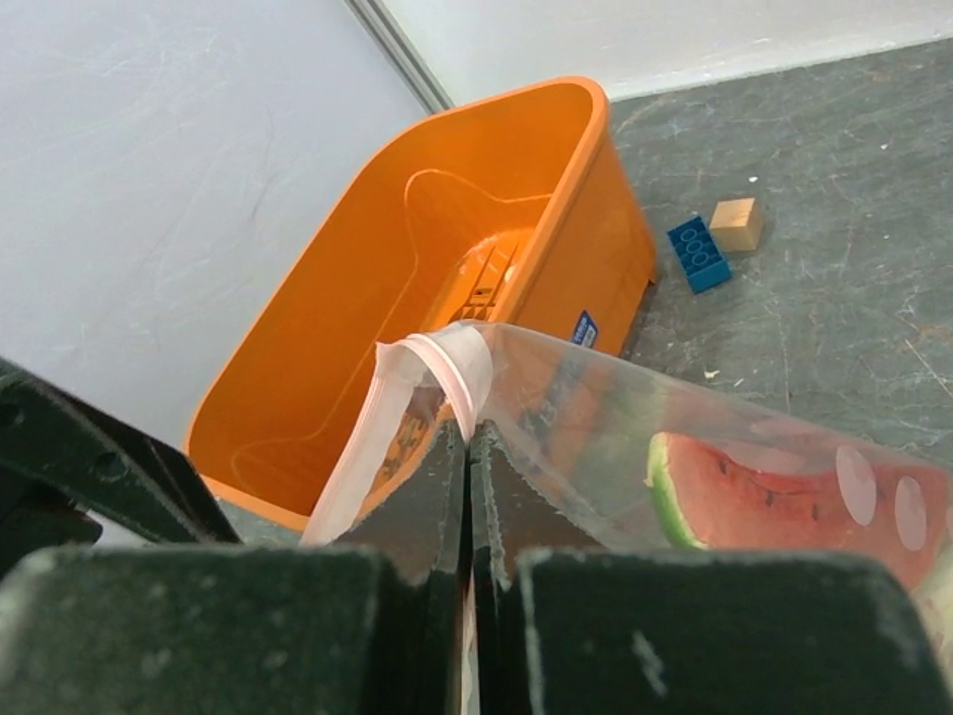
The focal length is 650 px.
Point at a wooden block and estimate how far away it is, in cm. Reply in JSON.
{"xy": [736, 227], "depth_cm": 49.1}
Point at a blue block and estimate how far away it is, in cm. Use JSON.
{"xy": [696, 249], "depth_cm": 51.7}
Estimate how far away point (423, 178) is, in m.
0.629
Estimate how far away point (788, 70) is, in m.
0.608
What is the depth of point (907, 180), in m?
0.464
